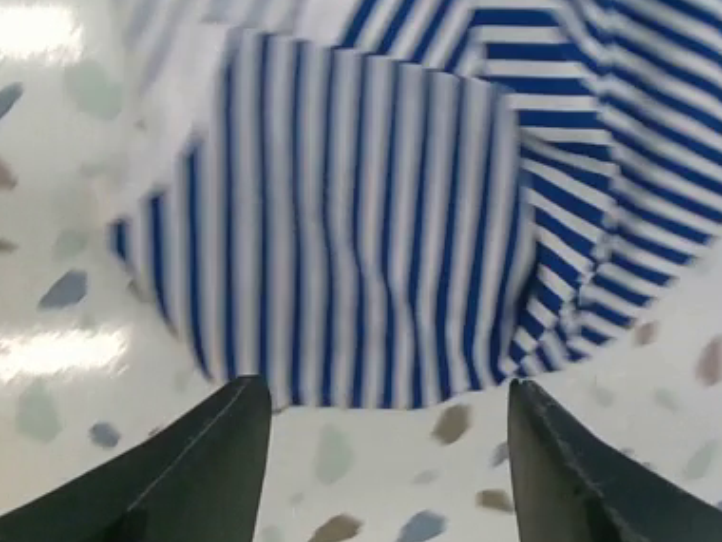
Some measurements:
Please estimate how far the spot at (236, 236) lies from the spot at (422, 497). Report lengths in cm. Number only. 12
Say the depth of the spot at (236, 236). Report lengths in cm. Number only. 24
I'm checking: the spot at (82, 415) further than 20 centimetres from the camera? Yes
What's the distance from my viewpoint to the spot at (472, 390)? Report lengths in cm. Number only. 27
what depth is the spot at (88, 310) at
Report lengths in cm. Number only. 24
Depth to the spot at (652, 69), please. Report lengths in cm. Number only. 25
